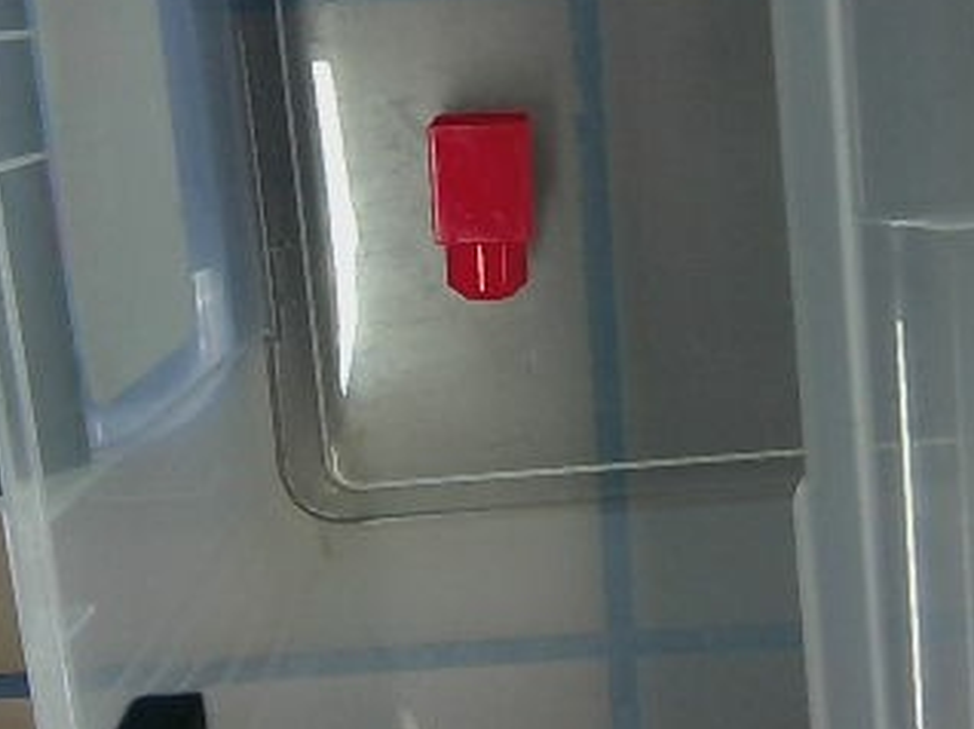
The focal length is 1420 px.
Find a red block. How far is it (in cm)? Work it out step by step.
Position in the image: (476, 154)
Opposite edges: (480, 114), (480, 298)
Apparent span = 298 − 114 = 184 px
True span ≈ 5.8 cm
Depth = focal length × true span / apparent span = 1420 × 5.8 / 184 = 44.8 cm
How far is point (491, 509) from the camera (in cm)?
48.5
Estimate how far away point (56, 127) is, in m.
0.325
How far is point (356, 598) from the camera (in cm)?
48.9
